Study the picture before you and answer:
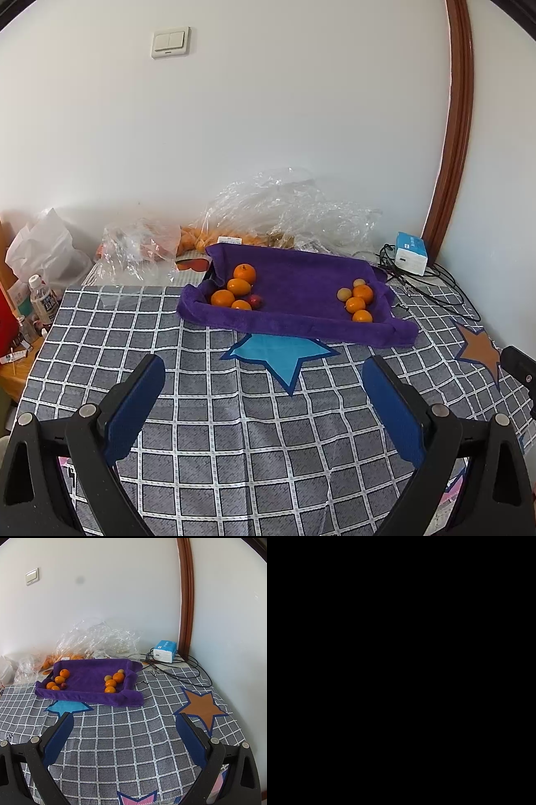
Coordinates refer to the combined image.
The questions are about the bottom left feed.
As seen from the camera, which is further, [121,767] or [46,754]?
[121,767]

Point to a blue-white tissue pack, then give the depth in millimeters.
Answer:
(164,651), 543 millimeters

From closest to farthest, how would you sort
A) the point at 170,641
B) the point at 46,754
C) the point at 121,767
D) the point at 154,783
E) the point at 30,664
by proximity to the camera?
the point at 46,754, the point at 154,783, the point at 121,767, the point at 30,664, the point at 170,641

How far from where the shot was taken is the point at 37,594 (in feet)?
1.413

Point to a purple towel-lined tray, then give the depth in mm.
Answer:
(89, 675), 477 mm

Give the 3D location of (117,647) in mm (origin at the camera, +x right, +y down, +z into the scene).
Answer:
(-76, -115, 603)

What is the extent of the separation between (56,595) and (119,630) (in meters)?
0.388

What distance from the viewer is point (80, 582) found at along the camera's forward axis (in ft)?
1.521

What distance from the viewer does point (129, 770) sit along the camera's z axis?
0.206 m

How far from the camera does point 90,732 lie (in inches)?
11.03

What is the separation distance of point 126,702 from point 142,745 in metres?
0.133

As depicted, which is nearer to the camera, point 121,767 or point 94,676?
point 121,767

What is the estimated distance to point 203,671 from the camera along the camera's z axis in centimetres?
54.7

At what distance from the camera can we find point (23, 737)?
0.224 metres

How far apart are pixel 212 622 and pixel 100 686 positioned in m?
0.528

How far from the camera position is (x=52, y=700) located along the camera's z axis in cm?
36.5

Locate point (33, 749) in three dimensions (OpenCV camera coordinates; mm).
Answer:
(-59, 46, 46)

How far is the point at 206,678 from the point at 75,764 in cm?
58.0

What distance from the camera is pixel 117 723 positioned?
1.012 ft
